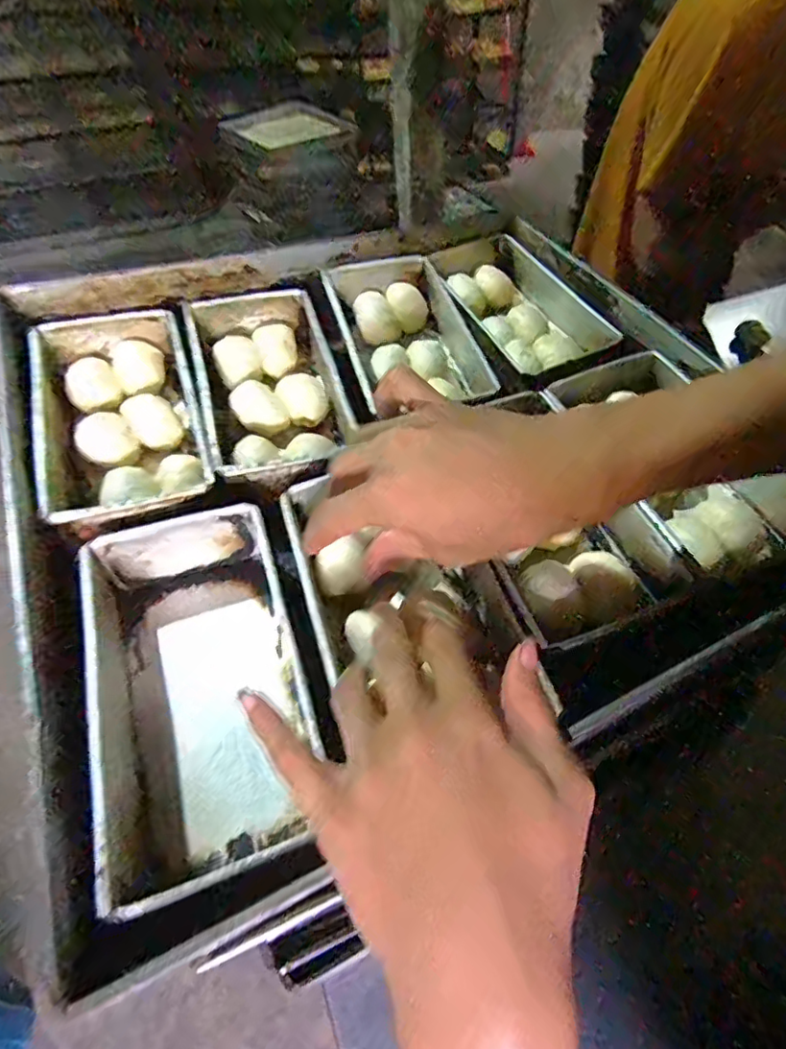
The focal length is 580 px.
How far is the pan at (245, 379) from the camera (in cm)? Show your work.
Edges: (247, 293), (285, 485)
True span ≈ 15.3 cm
Span in pixels = √((285 - 247)² + (485 - 293)²) = 196 px
Distance from the camera = focal length × true span / span in pixels = 580 × 15.3 / 196 = 45.3 cm
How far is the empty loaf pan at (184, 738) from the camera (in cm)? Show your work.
Edges: (187, 513), (205, 889)
True span ≈ 19.9 cm
Span in pixels = √((205 - 187)² + (889 - 513)²) = 376 px
Distance from the camera = focal length × true span / span in pixels = 580 × 19.9 / 376 = 30.7 cm
